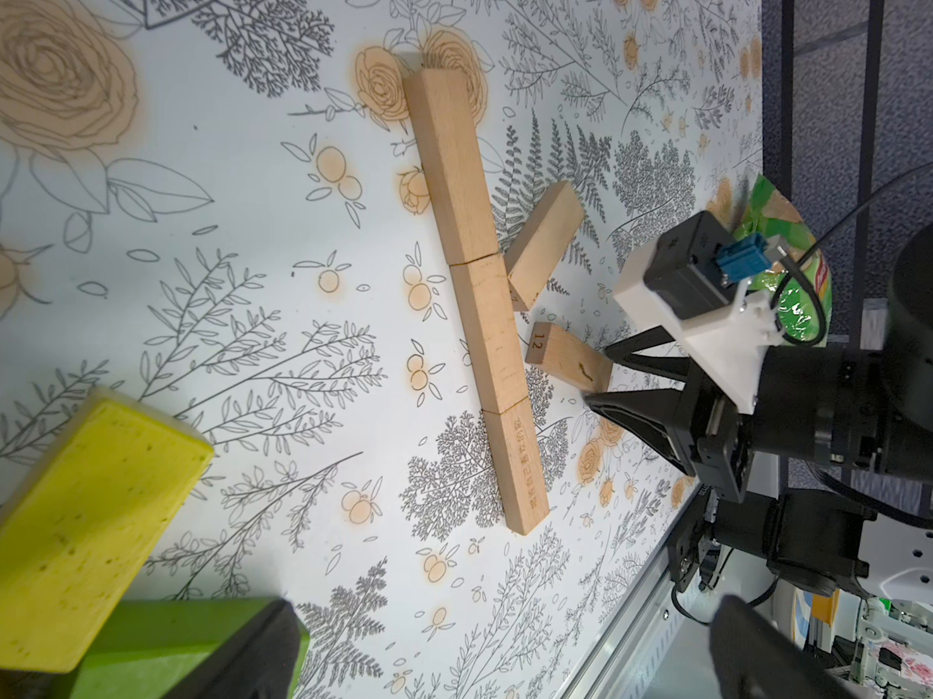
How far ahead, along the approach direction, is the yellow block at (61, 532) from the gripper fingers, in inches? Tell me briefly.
0.5 in ahead.
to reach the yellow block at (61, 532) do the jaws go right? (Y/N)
N
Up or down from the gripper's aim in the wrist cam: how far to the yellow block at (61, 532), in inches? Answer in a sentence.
Moving 0.4 in up aligns it.
